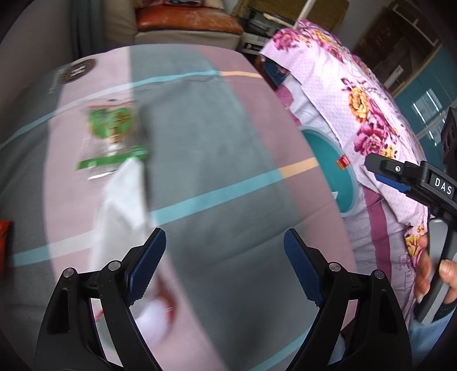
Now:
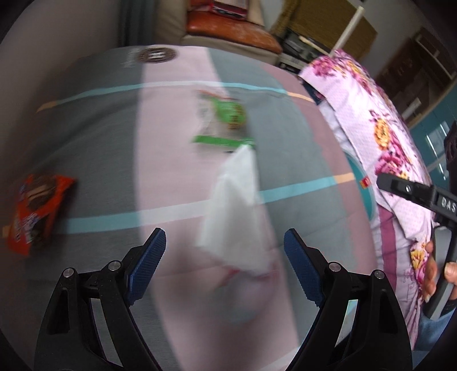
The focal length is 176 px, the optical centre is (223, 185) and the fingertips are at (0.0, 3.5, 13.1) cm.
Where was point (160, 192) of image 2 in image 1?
[60, 225]
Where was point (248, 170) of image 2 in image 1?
[133, 189]
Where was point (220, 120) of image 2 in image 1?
[98, 137]
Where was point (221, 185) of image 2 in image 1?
[104, 212]
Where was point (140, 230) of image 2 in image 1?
[51, 262]
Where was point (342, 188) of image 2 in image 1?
[293, 183]
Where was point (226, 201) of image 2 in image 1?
[107, 231]
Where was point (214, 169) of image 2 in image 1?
[101, 194]
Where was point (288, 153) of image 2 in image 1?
[203, 151]
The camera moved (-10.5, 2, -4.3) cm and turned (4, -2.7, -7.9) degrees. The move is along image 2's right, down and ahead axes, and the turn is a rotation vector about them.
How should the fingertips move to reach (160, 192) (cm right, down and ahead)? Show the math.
In image 1: (60, 225)
Lens distortion: too large to triangulate
Depth by eye: about 16.6 cm
Right of the camera: about -6.2 cm
Down from the camera: about 0.6 cm
Offset = (right, down, depth) - fingertips = (-6.2, 0.6, 16.6) - (0.0, 3.5, 13.1) = (-6.2, -2.9, 3.5) cm
Between the fingers? no
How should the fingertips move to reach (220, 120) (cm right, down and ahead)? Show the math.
In image 1: (98, 137)
Lens distortion: too large to triangulate
Depth by eye: about 18.6 cm
Right of the camera: about -0.4 cm
Down from the camera: about -7.3 cm
Offset = (right, down, depth) - fingertips = (-0.4, -7.3, 18.6) - (0.0, 3.5, 13.1) = (-0.4, -10.8, 5.5) cm
Between the fingers? no
